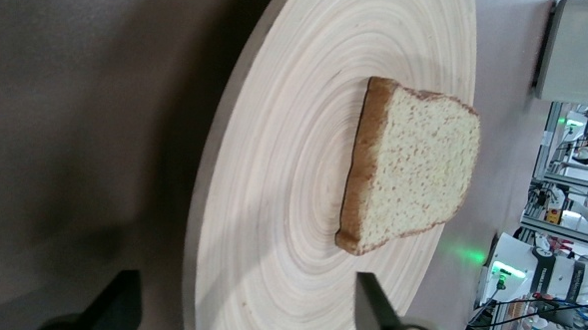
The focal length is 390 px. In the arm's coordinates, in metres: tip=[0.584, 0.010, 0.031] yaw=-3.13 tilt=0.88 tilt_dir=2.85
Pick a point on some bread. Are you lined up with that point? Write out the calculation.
Bread: pixel (415, 149)
Going straight down, the gripper lands at: (234, 289)
Error right in the image: about 0.165 m
Error up in the image: about 0.024 m
Image right, in the arm's axes = (cos(yaw), sin(yaw)) = (cos(-3.13), sin(-3.13)) = (-1.000, -0.012)
Image up, in the arm's axes = (-sin(yaw), cos(yaw)) = (0.012, -1.000)
Move = error right * image right + error up * image up = 0.165 * (-1.000, -0.012) + 0.024 * (0.012, -1.000) = (-0.165, -0.026) m
Goal = tip + move = (0.584, 0.010) + (-0.165, -0.026) = (0.419, -0.016) m
Distance to move = sqrt((-0.165)^2 + (-0.026)^2) = 0.167 m
Lined up (within 0.02 m)? 0.167 >= 0.02, so no
